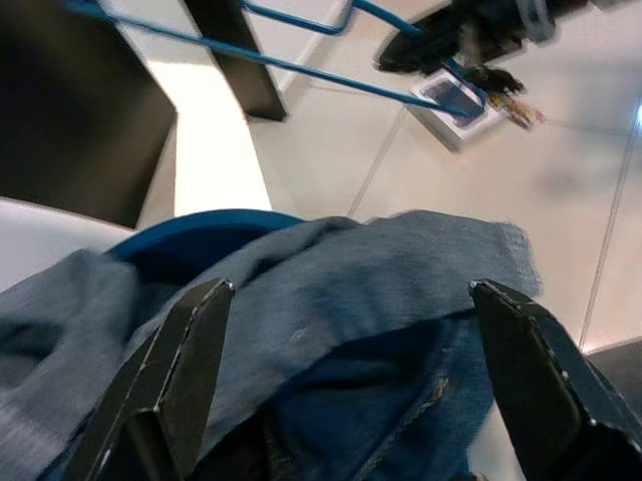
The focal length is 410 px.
camera-to-spot at pixel (x=189, y=466) distance	0.086m
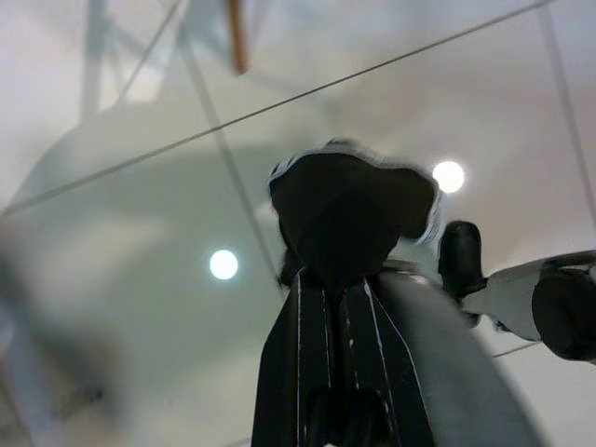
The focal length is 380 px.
camera-to-spot at pixel (x=399, y=393) distance	0.067m
